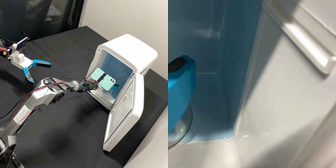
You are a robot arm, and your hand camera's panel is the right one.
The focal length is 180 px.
Input: depth from camera for the chamber floor near (210, 160)
Output: 0.192 m
Input: Give the depth of the surface at (170, 27) relative to the camera.
Output: 0.235 m
Input: Which is further off, the surface at (262, 161) or the surface at (274, 152)?
Output: The surface at (262, 161)
Input: So how far away from us is the surface at (214, 28) in this picture?
Output: 0.252 m
